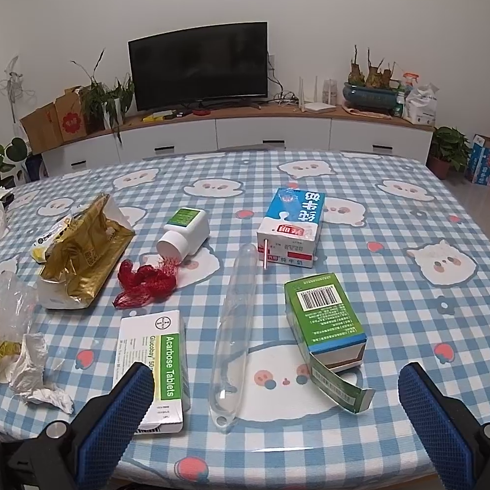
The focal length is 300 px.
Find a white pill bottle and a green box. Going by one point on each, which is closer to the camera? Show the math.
White pill bottle: pixel (185, 236), depth ≈ 33.9 cm
Green box: pixel (330, 336), depth ≈ 22.5 cm
Compare the depths: 22.5 < 33.9
Closer: green box
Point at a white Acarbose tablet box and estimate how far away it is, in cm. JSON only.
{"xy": [152, 340], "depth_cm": 24.9}
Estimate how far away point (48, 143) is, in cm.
122.9
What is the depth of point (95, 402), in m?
0.07
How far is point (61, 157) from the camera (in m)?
1.36
